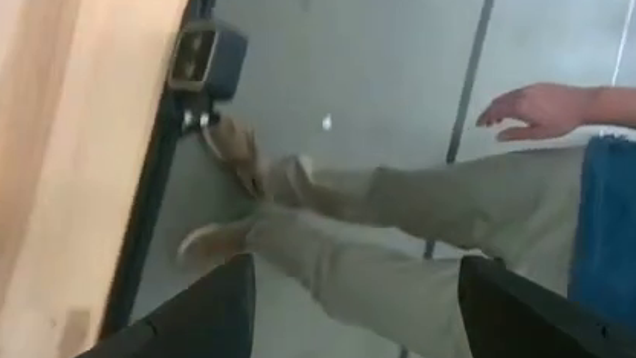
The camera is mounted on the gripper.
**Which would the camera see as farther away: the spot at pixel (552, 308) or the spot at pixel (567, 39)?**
the spot at pixel (567, 39)

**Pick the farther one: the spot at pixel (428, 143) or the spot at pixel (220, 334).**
the spot at pixel (428, 143)

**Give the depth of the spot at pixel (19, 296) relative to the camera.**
~307 mm

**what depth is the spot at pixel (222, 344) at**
~78 mm

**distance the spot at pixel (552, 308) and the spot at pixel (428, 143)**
~1774 mm

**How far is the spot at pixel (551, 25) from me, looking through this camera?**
~2274 mm

